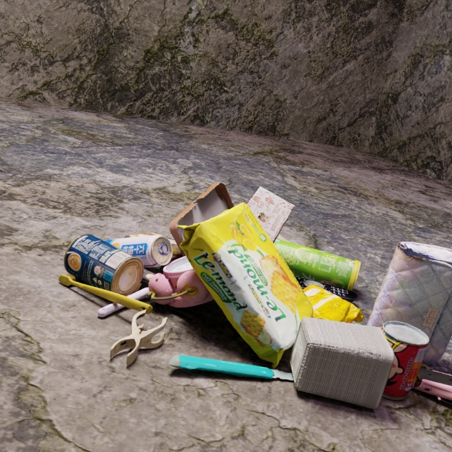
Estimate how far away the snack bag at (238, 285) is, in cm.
87.9
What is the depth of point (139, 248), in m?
0.96
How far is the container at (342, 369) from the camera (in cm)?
79.0
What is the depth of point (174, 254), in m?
1.05
